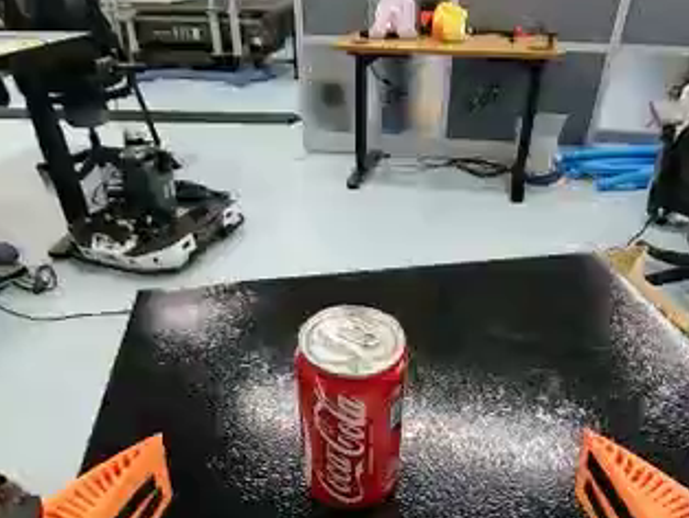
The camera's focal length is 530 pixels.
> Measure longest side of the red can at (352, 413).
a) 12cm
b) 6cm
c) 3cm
a
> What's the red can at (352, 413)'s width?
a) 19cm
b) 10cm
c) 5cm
c
